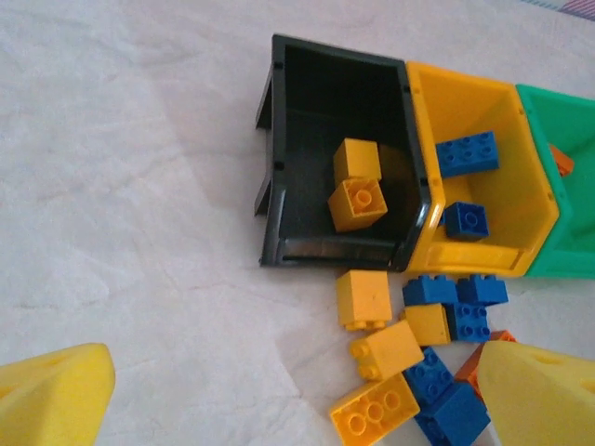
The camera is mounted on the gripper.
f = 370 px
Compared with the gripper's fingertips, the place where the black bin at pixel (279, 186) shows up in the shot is higher.
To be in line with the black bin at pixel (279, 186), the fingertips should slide 0.3 in to the left.
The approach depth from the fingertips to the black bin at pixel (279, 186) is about 6.3 in.
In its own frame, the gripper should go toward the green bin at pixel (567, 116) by 11.4 in to the right and 0.3 in up.
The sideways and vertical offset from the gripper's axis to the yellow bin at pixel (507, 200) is 7.9 in to the right and 2.2 in down.
